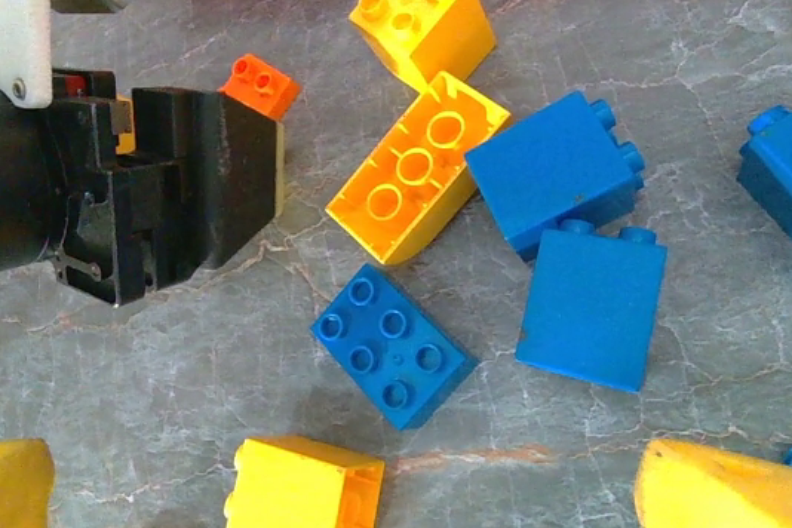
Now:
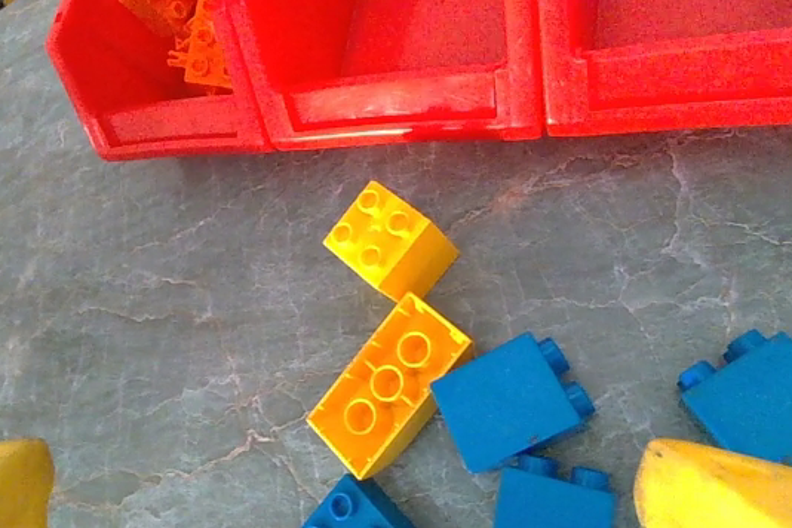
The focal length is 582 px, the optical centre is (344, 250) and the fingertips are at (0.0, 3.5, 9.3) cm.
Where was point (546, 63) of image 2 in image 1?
out of view
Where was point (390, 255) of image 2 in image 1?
[425, 19]
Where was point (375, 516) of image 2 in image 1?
[398, 301]
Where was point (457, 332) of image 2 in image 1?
[495, 107]
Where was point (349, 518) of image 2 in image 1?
[370, 302]
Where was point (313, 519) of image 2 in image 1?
[331, 309]
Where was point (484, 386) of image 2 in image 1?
[525, 151]
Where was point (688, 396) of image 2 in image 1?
[759, 138]
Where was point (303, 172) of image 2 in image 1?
out of view
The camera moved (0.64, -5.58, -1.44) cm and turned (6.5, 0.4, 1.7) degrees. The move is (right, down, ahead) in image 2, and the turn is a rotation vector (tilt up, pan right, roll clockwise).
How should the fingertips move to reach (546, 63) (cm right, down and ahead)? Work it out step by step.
Match in image 1: out of view, so can't triangulate
Estimated depth ≈ 19.5 cm
Right of the camera = (x − centre x) × depth / focal length = (546 − 344) × 19.5 / 582 = 6.8 cm
Down from the camera = (y − centre y) × depth / focal length = (63 − 250) × 19.5 / 582 = -6.3 cm
From the fingertips = (right, down, depth) − fingertips = (6.8, -6.3, 19.5) − (0.0, 3.5, 9.3) = (6.8, -9.8, 10.2) cm
Between the fingers? no
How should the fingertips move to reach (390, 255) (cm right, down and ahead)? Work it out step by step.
Match in image 1: (425, 19)
Lens distortion: small
Without the rotation = (425, 19) rotated by (-6.5, -0.4, -1.7) degrees = (412, 90)
Shift in y = 90 − 255 = -165 px
Pixels from centre = 90 − 250 = -160 px
Depth = (focal length × move down − pixels from centre × move ahead) / shift = (582 × (-5.58) − (-160) × (-1.44)) / (-165) = (-3247.56 − 230.4) / (-165) = -3477.96 / (-165) = 21.1 cm
Right of the camera = (x − centre x) × depth / focal length = (390 − 344) × 21.1 / 582 = 1.7 cm
Down from the camera = (y − centre y) × depth / focal length = (255 − 250) × 21.1 / 582 = 0.2 cm
From the fingertips = (right, down, depth) − fingertips = (1.7, 0.2, 21.1) − (0.0, 3.5, 9.3) = (1.7, -3.3, 11.8) cm
Between the fingers? no
